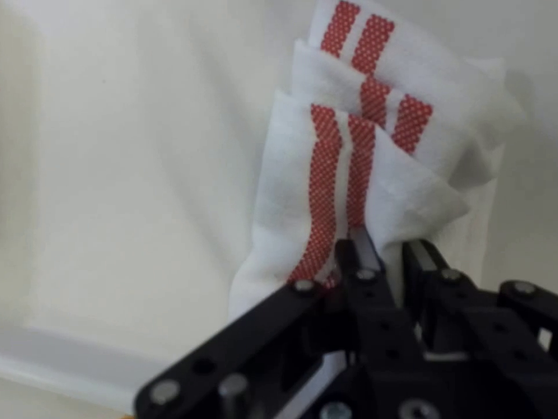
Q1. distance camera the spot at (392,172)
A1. 5.5 in

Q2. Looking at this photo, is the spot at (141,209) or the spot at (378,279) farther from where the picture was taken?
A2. The spot at (141,209)

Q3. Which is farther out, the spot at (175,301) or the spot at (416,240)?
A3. The spot at (175,301)

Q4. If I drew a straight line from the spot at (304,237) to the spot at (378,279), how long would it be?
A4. 1.7 in

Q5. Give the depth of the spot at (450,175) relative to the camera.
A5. 5.7 in

